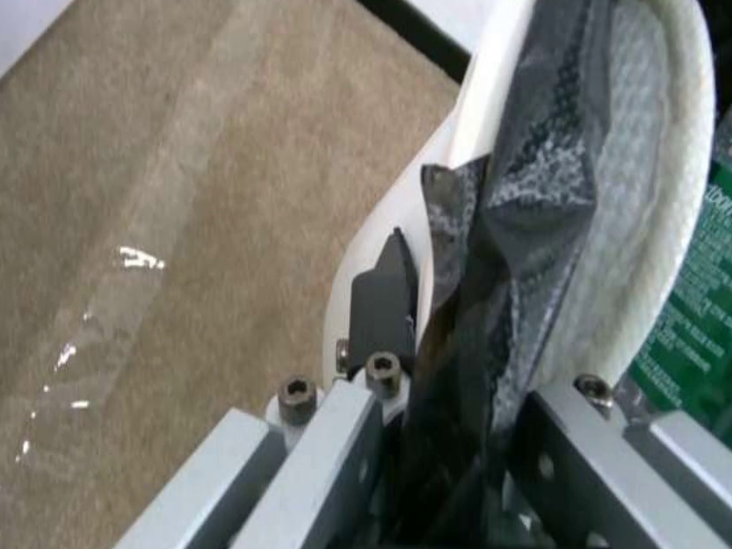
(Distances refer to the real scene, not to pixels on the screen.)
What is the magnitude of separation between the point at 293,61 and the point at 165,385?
1.326 feet

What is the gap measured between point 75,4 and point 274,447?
0.593 m

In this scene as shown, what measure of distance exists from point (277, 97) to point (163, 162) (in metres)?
0.180

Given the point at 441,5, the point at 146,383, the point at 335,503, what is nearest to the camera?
the point at 335,503

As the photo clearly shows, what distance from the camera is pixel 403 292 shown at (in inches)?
4.45

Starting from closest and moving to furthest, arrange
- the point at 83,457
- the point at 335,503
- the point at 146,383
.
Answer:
1. the point at 335,503
2. the point at 83,457
3. the point at 146,383

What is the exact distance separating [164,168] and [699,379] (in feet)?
1.659

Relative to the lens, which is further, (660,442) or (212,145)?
(212,145)

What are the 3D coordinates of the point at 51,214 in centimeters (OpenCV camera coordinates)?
(-30.8, -4.4, 42.3)

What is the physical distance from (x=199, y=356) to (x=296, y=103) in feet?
1.027

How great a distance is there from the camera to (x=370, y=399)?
0.282 feet

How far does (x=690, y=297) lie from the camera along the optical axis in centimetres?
13.3

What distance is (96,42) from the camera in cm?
50.2

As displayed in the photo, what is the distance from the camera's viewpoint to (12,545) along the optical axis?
1.107 feet

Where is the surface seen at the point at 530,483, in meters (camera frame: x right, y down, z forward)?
(0.034, 0.033, 0.089)

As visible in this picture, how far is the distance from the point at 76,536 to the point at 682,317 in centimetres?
43.0

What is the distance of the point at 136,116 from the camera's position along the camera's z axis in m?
0.498

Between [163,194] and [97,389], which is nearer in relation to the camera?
[97,389]

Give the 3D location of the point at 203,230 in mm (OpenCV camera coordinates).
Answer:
(-184, -38, 491)

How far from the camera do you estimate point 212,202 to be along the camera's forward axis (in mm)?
507

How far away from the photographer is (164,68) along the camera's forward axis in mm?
537

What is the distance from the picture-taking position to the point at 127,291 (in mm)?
433

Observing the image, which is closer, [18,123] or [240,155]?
[18,123]
